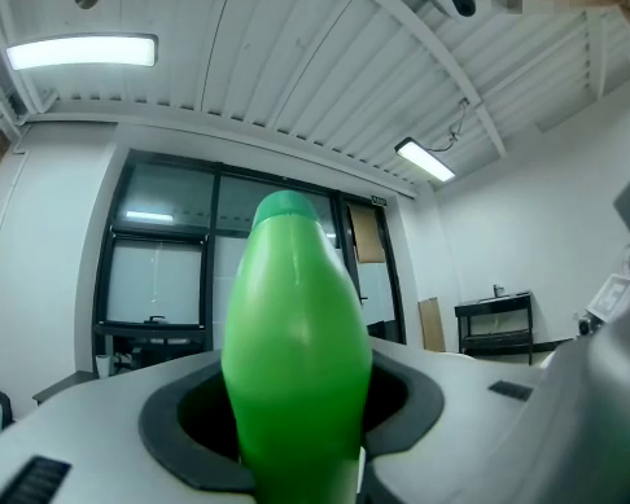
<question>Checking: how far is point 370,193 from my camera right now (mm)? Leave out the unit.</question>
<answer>2794</answer>
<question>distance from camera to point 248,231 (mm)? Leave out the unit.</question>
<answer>1849</answer>
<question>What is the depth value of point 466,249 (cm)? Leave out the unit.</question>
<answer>269</answer>
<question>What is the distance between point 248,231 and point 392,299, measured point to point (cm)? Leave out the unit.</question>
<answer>216</answer>
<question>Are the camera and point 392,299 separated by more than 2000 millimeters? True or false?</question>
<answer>true</answer>
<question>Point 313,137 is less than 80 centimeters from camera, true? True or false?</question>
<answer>false</answer>
